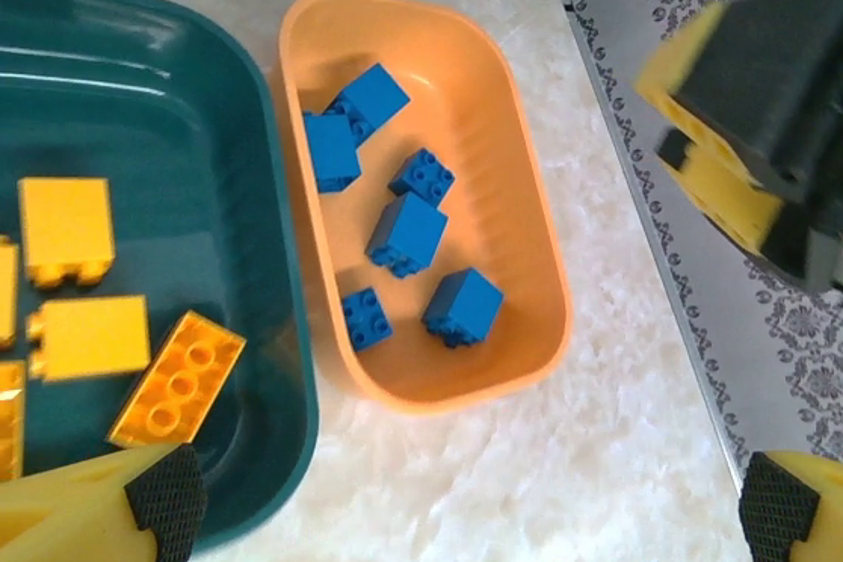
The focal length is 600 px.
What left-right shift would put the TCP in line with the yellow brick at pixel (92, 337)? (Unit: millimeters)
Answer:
Left by 163 millimeters.
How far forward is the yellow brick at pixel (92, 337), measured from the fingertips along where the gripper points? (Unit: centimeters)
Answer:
14.2 centimeters.
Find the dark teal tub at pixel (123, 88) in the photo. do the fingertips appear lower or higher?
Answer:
Lower.
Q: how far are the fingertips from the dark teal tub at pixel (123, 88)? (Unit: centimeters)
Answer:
31.1 centimeters.
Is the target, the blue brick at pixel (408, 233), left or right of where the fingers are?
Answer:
Left.
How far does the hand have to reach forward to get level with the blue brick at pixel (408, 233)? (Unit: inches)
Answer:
10.3 inches.
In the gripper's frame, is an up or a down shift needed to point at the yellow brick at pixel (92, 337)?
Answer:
Down.
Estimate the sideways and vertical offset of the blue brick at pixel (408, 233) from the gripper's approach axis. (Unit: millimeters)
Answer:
Left by 38 millimeters and down by 72 millimeters.
